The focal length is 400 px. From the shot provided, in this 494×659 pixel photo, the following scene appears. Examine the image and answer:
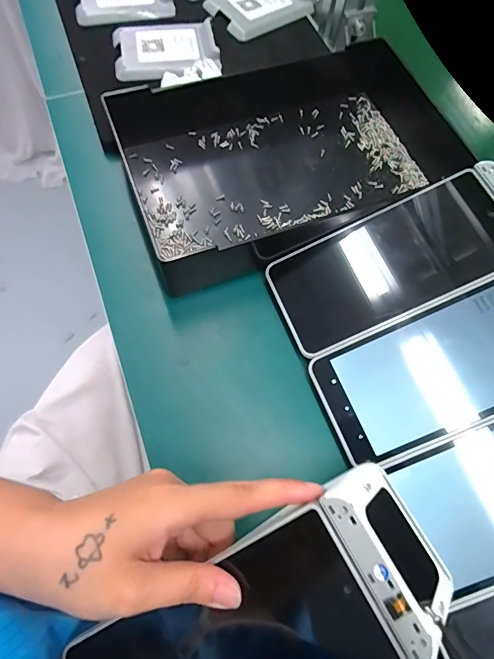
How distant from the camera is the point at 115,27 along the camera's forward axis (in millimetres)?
409

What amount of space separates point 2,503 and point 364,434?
211 millimetres

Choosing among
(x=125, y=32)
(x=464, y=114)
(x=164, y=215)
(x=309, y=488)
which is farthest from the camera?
(x=464, y=114)

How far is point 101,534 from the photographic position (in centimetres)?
18.5

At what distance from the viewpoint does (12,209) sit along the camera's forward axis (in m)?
1.288

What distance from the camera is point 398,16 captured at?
667 millimetres

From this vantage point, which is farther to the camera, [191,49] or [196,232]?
[191,49]

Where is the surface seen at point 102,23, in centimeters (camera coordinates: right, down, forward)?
(-15.1, -31.9, 41.2)

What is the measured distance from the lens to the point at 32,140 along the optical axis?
1300 millimetres

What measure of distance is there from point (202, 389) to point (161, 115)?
241 mm

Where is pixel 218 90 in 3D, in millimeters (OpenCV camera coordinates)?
(-25, -211, 349)

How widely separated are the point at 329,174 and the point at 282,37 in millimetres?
197

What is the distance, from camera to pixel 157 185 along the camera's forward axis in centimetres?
34.1

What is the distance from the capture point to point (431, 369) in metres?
0.263

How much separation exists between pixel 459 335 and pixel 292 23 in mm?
390

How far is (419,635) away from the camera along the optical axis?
175mm

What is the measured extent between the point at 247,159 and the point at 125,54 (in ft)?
0.578

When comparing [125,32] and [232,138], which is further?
[125,32]

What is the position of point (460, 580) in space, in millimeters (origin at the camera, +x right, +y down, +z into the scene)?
(122, 143, 227)

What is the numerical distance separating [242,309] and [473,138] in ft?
2.408

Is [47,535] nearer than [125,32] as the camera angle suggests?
Yes

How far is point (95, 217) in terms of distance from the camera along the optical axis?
0.332 metres

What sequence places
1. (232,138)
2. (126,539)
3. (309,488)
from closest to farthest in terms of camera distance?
(126,539)
(309,488)
(232,138)
